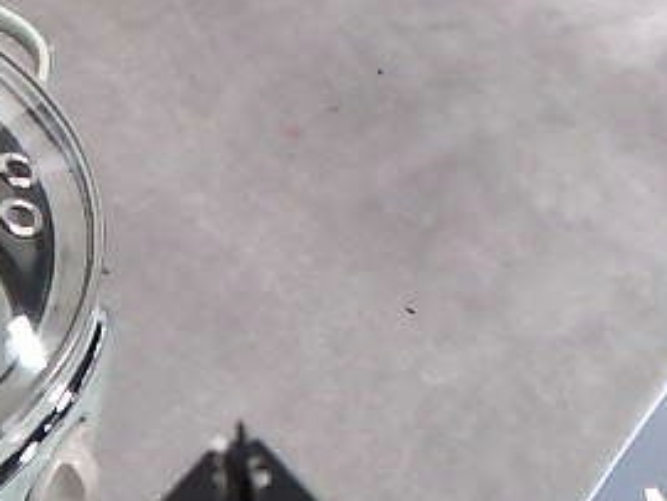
> How far are the spot at x=90, y=403 and the spot at x=127, y=492 from each other, in centimeters? Digits only.
9.9
> From this vantage point, how far off is the spot at x=90, y=403, in centimeters? Digits only.
40.8
> Give the depth of the spot at x=285, y=18 relative to the camera. Measure in centimeters. Digits only.
72.5
> How far away from the viewer does the spot at x=127, y=492 sit, in centimeters? Digits only.
49.3
> Please report the distance between the lens and the spot at x=448, y=161. Measure in centimeters. Digits only.
68.6
> Camera-to-spot at x=554, y=225 range, in centimeters? Digits only.
67.9
> What distance is there between the spot at x=554, y=225 and the spot at x=448, y=161, in centimeters? Digits only.
7.3
> Compute the depth of the spot at x=119, y=99 in camera coordinates. Measure in centimeters. Digits only.
63.8
